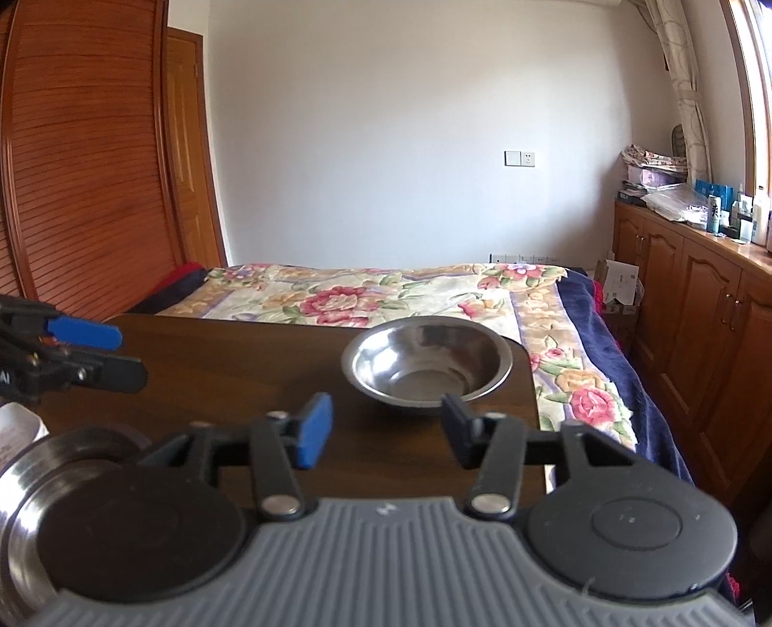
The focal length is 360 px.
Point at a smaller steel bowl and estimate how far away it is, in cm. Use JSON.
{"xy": [406, 362], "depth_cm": 31.1}
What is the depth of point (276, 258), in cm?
229.9
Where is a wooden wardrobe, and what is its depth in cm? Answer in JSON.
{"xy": [89, 234], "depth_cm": 82.2}
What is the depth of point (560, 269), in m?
1.18
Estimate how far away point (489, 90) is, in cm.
159.8
